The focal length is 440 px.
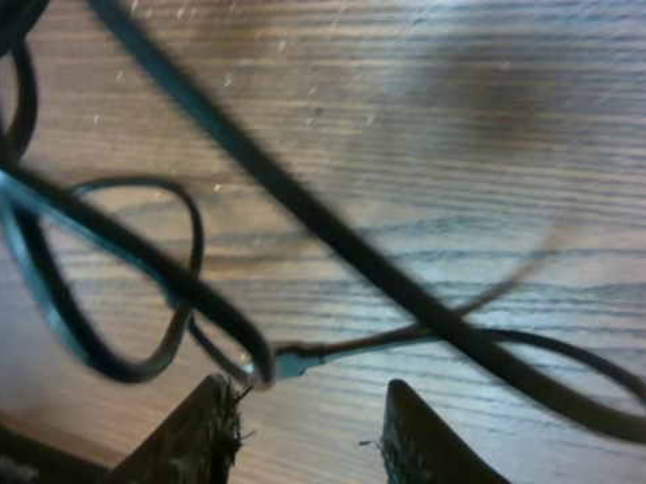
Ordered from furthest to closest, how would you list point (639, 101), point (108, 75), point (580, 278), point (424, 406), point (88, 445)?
point (88, 445) > point (108, 75) > point (580, 278) > point (639, 101) > point (424, 406)

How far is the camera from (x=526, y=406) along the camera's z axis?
0.540 ft

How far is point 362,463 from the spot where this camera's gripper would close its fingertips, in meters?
0.133

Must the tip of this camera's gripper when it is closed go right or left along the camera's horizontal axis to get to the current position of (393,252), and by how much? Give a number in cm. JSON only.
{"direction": "right", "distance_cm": 2.8}

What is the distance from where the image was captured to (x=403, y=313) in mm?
169

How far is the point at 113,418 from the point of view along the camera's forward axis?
270 mm

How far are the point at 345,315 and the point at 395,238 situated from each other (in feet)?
0.133

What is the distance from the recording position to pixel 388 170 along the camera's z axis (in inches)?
5.90

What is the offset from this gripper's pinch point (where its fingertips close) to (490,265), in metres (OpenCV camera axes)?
(0.059, -0.026, 0.055)

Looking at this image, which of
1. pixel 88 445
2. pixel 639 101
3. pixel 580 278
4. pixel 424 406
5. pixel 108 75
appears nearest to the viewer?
pixel 424 406

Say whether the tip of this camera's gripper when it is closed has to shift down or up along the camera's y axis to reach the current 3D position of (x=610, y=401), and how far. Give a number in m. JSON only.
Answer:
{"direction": "down", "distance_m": 0.021}

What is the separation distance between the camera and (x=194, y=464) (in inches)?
2.42

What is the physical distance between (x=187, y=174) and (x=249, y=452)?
15.2 centimetres

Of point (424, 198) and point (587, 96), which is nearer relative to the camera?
point (587, 96)

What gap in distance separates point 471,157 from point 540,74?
30mm

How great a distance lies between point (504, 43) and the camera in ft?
0.408

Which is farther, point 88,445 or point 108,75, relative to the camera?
point 88,445

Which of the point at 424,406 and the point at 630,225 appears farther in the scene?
the point at 630,225

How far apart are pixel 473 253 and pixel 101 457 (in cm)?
28.6

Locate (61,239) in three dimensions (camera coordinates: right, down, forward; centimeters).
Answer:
(-13.7, -0.1, 22.5)

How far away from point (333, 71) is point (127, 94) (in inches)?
3.53

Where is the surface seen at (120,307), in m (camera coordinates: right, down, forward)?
(-0.107, 0.034, 0.228)

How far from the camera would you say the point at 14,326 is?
27.2 cm

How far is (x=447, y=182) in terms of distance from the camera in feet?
0.473

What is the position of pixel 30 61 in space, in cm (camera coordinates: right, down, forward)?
(-12.9, -8.0, 18.8)

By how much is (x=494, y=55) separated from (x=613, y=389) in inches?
4.66

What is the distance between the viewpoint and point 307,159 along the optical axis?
15.9 cm
